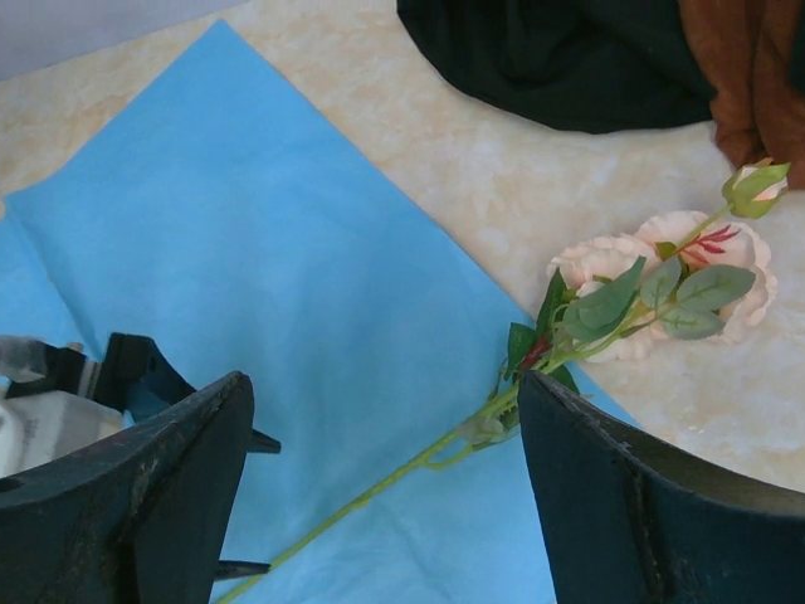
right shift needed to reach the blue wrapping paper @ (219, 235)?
no
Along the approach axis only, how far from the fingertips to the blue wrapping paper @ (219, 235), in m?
~0.247 m
